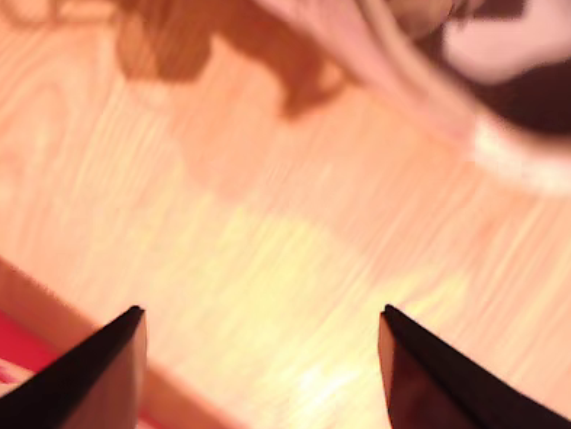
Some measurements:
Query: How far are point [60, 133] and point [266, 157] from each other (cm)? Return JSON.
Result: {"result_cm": 10}
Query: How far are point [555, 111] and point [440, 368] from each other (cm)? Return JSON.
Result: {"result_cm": 22}
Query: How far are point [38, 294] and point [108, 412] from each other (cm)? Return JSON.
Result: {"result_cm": 22}
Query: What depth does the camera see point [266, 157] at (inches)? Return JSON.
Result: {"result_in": 12}
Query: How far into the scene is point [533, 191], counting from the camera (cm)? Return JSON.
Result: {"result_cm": 30}
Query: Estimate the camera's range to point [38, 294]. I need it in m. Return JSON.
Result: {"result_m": 0.31}
